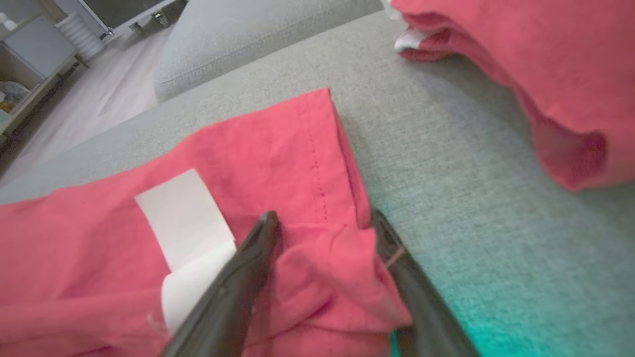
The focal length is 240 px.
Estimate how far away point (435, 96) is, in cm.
12.1
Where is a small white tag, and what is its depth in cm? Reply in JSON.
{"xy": [190, 228], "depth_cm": 9.8}
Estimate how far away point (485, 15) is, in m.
0.079
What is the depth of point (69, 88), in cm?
200.7
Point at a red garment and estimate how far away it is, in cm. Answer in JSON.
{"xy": [283, 165], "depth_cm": 10.9}
